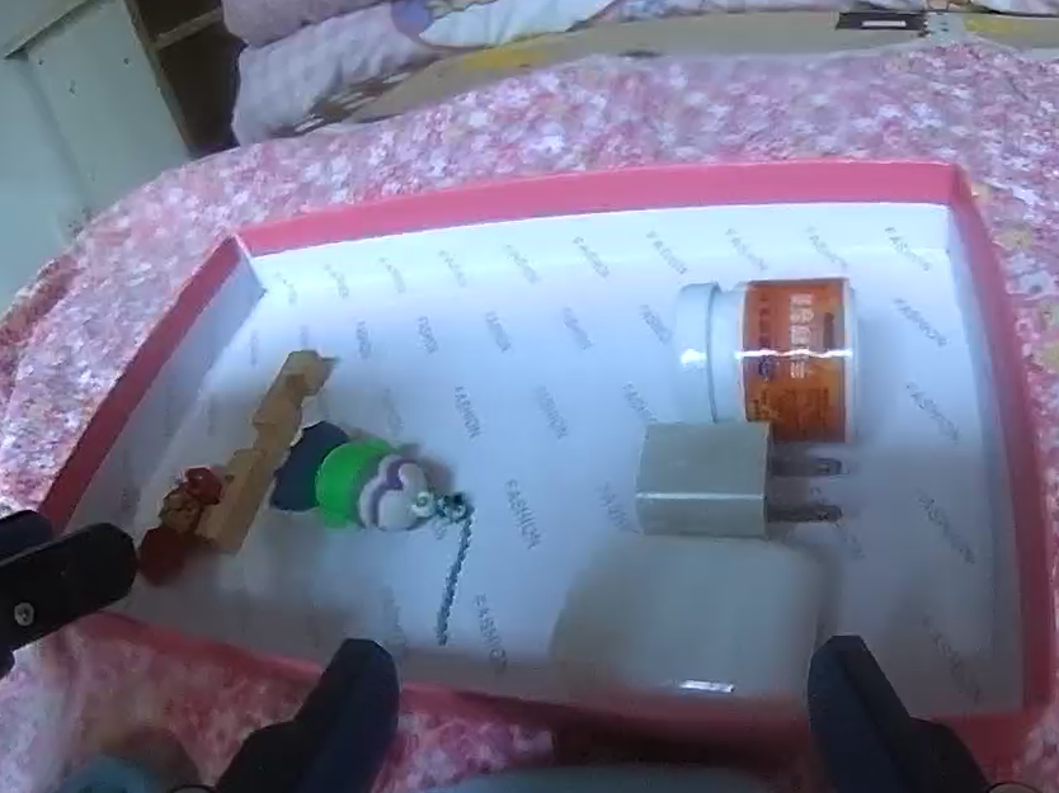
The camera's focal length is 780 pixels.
1. Cropping slivers off the image's lower edge, which object is lost sooner, the orange-labelled jar or the white plug?
[A] the orange-labelled jar [B] the white plug
B
2. Is it true that the white plug is anywhere but the left half of the image?
[A] yes [B] no
A
3. Should the camera pan left to bring the orange-labelled jar to the centre of the shot?
[A] yes [B] no
B
